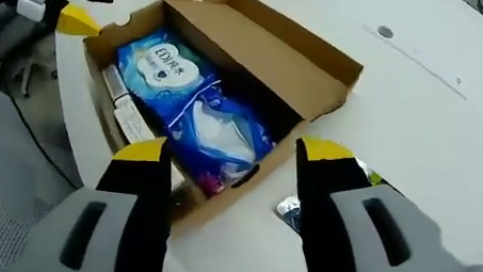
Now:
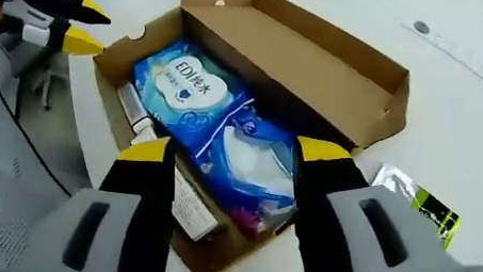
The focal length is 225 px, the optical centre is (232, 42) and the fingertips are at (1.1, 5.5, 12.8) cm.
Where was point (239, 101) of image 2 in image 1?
[208, 81]
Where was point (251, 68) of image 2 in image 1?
[221, 55]
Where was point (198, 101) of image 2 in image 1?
[173, 81]
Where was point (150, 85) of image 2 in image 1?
[132, 67]
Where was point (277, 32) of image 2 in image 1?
[247, 27]
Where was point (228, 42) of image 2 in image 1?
[204, 32]
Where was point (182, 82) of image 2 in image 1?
[160, 65]
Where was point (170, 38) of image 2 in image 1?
[151, 27]
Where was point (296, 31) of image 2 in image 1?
[265, 28]
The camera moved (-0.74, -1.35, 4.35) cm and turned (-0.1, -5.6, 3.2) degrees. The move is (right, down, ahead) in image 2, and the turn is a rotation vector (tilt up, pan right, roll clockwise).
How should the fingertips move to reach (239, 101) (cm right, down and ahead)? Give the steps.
In image 1: (208, 81)
Lens distortion: small
Corrected for the turn = (208, 81) rotated by (0.1, 5.6, -3.2) degrees = (232, 81)
Parallax in y = 81 - 101 = -20 px
Pixels from centre = 81 - 42 = 39 px
Depth = (focal length * move down - pixels from centre * move ahead) / parallax = (225 * (-1.35) - 39 * 4.35) / (-20) = (-303.75 - 169.65) / (-20) = -473.4 / (-20) = 23.7 cm
Right of the camera ≈ 0.7 cm
Down from the camera ≈ 6.4 cm
From the fingertips = (right, down, depth) - fingertips = (0.7, 6.4, 23.7) - (1.1, 5.5, 12.8) = (-0.4, 0.9, 10.9) cm
If I closed now, would that point be between the fingertips? no
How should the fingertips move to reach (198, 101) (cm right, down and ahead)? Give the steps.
In image 1: (173, 81)
Lens distortion: small
Corrected for the turn = (173, 81) rotated by (0.1, 5.6, -3.2) degrees = (198, 82)
Parallax in y = 82 - 101 = -19 px
Pixels from centre = 82 - 42 = 40 px
Depth = (focal length * move down - pixels from centre * move ahead) / parallax = (225 * (-1.35) - 40 * 4.35) / (-19) = (-303.75 - 174) / (-19) = -477.75 / (-19) = 25.1 cm
Right of the camera ≈ -3.9 cm
Down from the camera ≈ 6.9 cm
From the fingertips = (right, down, depth) - fingertips = (-3.9, 6.9, 25.1) - (1.1, 5.5, 12.8) = (-5.0, 1.4, 12.3) cm
If I closed now, would that point be between the fingertips? no
